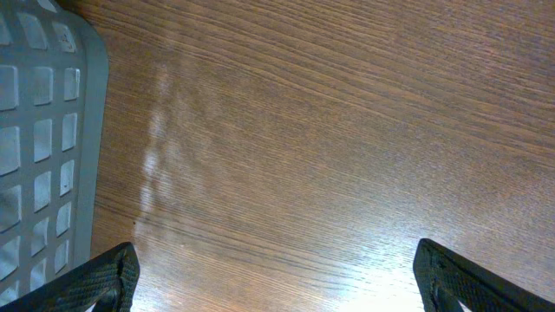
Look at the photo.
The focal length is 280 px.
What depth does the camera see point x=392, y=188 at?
23.4 cm.

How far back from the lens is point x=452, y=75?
20.5 cm.

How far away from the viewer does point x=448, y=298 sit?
7.8 cm.

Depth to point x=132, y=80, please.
23.7 cm.

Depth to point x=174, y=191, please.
26.0 cm.

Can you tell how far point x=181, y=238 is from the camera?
27.4 cm.

